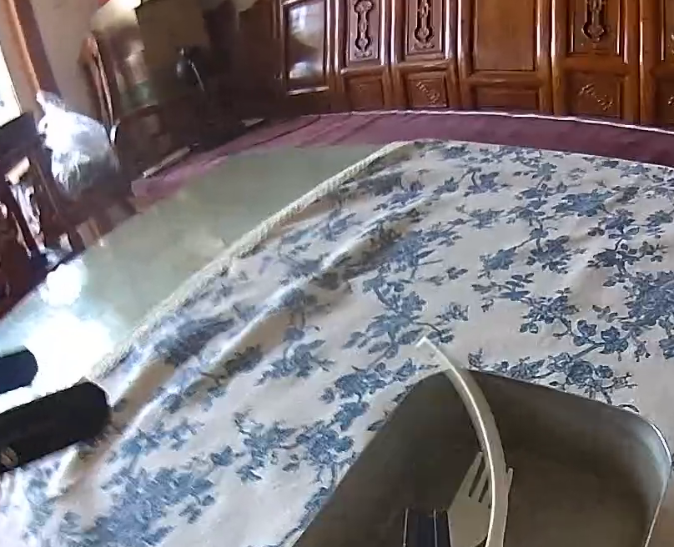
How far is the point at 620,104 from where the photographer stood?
1.063m

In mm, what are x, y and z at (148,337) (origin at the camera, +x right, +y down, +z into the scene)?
(-177, 51, 459)

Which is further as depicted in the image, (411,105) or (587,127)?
(411,105)

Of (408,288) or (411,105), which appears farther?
(411,105)

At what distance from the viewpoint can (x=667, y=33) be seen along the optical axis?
0.927 metres

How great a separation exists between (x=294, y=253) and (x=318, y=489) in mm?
297

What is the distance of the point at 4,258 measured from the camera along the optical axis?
42.18 inches

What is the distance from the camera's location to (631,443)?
0.600ft

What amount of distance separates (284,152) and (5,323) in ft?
1.766

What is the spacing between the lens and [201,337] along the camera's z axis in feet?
1.408

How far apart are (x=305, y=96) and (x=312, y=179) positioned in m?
1.150

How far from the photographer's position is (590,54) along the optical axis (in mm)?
1077

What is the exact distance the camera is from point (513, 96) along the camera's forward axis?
125.1 centimetres

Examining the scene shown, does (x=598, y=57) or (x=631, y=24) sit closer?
(x=631, y=24)

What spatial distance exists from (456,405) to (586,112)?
1148 millimetres

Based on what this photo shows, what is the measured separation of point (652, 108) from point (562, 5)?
0.345 metres

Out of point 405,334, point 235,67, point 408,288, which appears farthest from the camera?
point 235,67

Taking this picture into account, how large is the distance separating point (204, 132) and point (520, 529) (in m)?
1.821

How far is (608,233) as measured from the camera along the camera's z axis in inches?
16.24

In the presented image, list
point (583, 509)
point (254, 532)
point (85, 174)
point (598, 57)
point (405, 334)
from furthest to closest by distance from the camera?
1. point (85, 174)
2. point (598, 57)
3. point (405, 334)
4. point (254, 532)
5. point (583, 509)

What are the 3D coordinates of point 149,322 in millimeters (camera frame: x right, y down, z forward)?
(-186, 40, 487)

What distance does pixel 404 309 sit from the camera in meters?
0.385

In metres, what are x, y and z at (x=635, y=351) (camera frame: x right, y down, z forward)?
(0.186, 0.042, 0.281)
